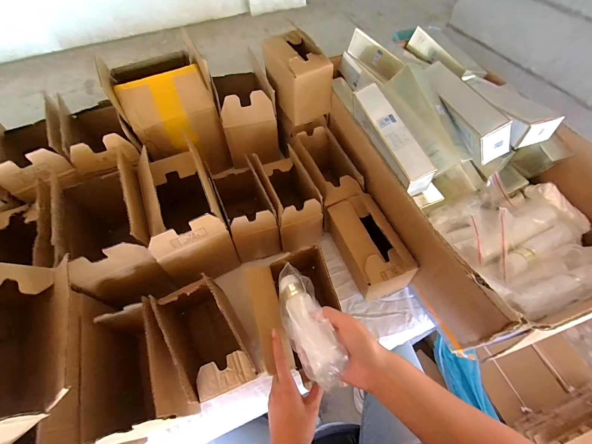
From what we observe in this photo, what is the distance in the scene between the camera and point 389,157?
18.65 inches

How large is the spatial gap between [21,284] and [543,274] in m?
0.72

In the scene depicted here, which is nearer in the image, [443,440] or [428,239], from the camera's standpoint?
[443,440]

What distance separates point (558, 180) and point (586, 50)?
0.941 ft

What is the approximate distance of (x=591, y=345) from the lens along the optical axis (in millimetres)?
1072

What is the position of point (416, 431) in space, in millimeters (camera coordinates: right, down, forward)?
(134, 232, 307)

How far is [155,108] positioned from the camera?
58.6 centimetres

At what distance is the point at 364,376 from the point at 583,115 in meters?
0.77

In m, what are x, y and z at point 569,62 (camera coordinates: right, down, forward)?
(0.602, -0.352, 0.608)

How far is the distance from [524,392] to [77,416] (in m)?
0.91

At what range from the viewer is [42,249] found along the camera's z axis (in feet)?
1.40

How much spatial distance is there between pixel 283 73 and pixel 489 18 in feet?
2.03

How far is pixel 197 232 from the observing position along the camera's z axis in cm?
46.1

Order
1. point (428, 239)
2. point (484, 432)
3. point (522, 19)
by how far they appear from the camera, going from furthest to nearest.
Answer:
point (522, 19) > point (428, 239) > point (484, 432)

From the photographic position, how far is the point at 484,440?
0.928 ft

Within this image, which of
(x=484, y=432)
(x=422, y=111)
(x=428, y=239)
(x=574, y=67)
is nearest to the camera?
(x=484, y=432)

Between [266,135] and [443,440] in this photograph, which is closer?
[443,440]

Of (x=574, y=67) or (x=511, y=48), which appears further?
(x=511, y=48)

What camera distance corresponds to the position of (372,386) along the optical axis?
32.5 cm

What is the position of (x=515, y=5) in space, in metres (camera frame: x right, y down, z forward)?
(0.524, -0.517, 0.661)

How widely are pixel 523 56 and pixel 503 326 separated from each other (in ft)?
2.36

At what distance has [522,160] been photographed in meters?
0.55

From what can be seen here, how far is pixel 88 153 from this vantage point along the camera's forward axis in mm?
549
